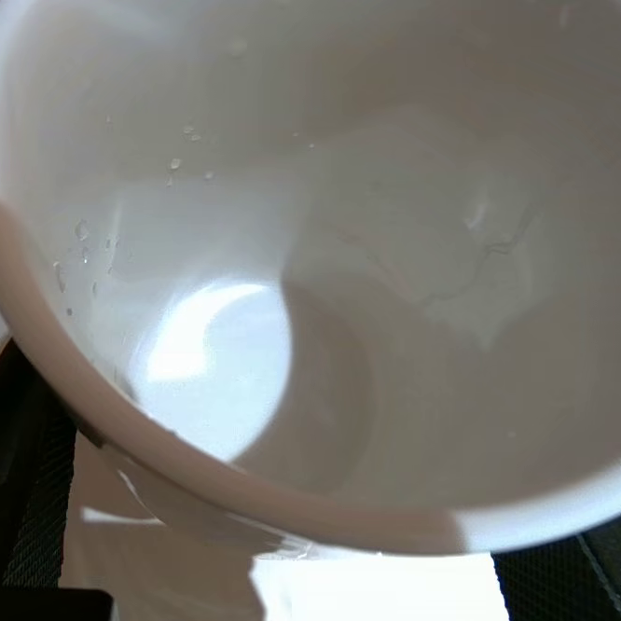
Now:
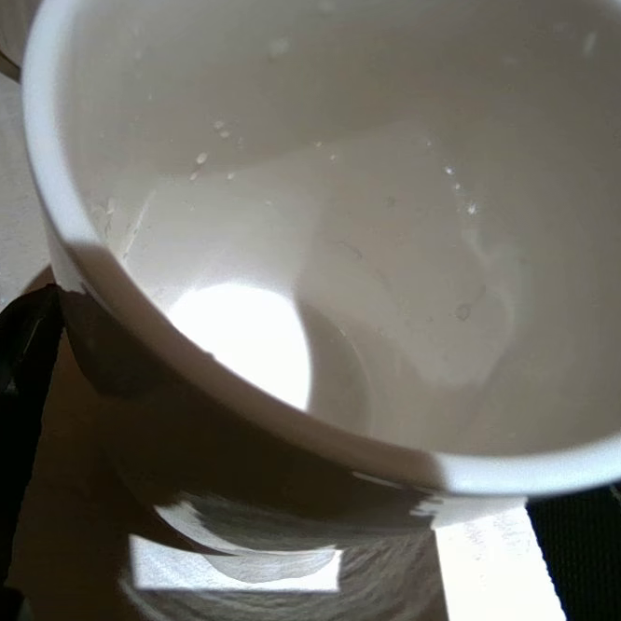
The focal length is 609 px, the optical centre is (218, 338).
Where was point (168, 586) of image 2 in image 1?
out of view
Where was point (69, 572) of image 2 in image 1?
out of view
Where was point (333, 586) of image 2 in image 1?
out of view
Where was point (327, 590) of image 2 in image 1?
out of view
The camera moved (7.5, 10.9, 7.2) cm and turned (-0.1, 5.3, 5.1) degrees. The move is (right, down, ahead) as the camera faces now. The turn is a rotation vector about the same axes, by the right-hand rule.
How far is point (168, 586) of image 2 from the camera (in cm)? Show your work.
Match in image 1: out of view, so can't triangulate
Estimated depth ≈ 13.8 cm
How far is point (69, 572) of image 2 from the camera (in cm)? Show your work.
Match in image 1: out of view, so can't triangulate
Estimated depth ≈ 13.7 cm
